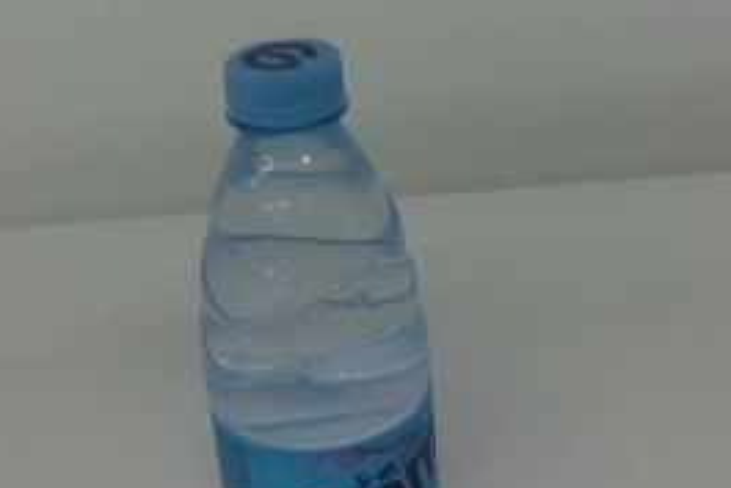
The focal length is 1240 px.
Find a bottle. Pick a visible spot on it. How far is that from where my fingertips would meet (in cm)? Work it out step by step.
Where the fingertips would meet: at (396, 436), depth ~ 11.9 cm
Bottle: at (318, 368), depth ~ 32.3 cm
Ahead = object depth - fingertip depth = 32.3 - 11.9 = 20.4 cm
Right of the fingertips ~ -0.7 cm
Down from the fingertips ~ 3.7 cm
Straight-line distance = sqrt(ahead**2 + right**2 + down**2) = sqrt(20.4**2 + (-0.7)**2 + 3.7**2) = 20.7 cm
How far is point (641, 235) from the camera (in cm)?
54.6
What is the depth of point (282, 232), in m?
0.315
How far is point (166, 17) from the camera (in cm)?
61.7
